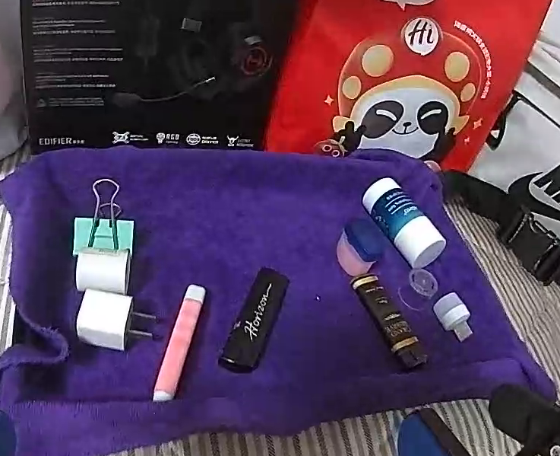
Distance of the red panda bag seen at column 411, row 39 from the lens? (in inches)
14.2 in.
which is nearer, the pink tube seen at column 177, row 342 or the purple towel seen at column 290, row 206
The pink tube, it seems.
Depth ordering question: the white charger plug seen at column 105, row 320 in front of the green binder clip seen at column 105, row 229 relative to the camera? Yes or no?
Yes
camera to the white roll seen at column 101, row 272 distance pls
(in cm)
It's 26.5 cm away.
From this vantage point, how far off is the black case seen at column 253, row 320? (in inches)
Around 11.3 in.
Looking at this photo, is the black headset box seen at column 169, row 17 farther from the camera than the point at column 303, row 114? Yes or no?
No
